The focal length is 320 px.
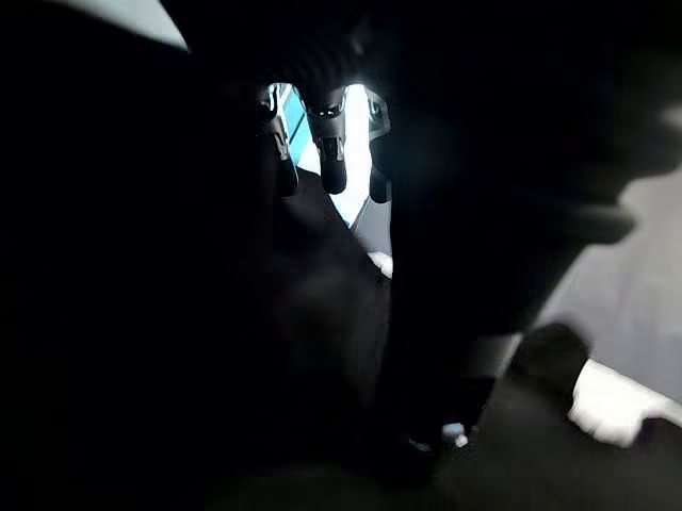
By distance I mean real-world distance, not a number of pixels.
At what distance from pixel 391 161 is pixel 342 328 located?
80mm

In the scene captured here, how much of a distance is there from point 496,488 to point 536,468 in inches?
1.12

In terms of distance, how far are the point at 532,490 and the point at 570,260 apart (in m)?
0.13

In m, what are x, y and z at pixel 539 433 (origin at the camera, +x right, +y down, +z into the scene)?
(0.094, 0.083, 0.159)

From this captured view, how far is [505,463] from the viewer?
152 mm

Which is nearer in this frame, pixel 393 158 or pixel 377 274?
pixel 393 158

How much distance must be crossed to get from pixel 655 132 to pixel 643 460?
0.18m

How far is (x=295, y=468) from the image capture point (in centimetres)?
9.4

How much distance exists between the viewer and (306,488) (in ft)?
0.29

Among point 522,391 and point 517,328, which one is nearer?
point 517,328

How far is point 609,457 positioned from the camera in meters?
0.16

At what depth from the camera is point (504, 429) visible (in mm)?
159

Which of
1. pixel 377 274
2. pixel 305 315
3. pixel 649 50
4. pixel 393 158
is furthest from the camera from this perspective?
pixel 377 274

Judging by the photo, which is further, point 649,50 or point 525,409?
point 525,409

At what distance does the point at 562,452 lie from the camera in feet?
0.51

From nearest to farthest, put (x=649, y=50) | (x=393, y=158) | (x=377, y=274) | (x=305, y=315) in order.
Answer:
1. (x=649, y=50)
2. (x=393, y=158)
3. (x=305, y=315)
4. (x=377, y=274)

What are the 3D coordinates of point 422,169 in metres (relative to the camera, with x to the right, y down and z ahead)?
(0.014, -0.019, 0.063)

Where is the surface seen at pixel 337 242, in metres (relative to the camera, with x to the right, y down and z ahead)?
(-0.006, -0.011, 0.148)

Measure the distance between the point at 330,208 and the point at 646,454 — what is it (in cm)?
20.6

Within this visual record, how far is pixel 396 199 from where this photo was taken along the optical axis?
0.07 meters

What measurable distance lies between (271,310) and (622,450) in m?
0.19

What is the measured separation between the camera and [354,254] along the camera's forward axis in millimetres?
159

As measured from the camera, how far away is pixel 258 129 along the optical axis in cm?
10.1
